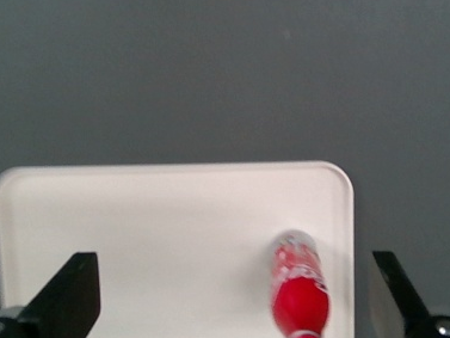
How far do I shift left or right to line up with the bottle (millimeters)? No need to be exact. Use signs: + is right.
Answer: +42
From the wrist camera's point of view, how high or low is the bottle relative to the gripper's aim (millimeters)? No need to be exact. Positive means up.
Answer: -128
How far does the hand need to go straight ahead to be even with the bottle (millimeters)? No need to be exact.
Answer: 203
